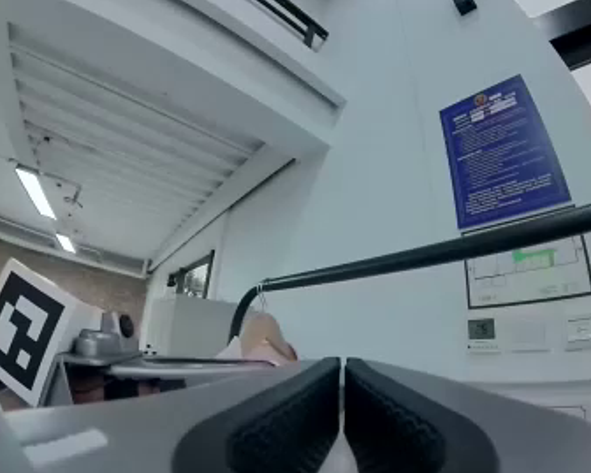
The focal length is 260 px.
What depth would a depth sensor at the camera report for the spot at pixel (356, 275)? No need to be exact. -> 337 millimetres.
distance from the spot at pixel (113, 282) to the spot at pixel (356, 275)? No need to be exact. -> 6508 millimetres.
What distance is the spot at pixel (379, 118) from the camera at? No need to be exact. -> 1049 millimetres.
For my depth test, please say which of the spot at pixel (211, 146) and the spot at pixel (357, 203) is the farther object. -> The spot at pixel (211, 146).
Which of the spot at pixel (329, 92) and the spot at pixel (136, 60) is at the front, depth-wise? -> The spot at pixel (136, 60).
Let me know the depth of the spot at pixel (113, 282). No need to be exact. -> 5374 millimetres.
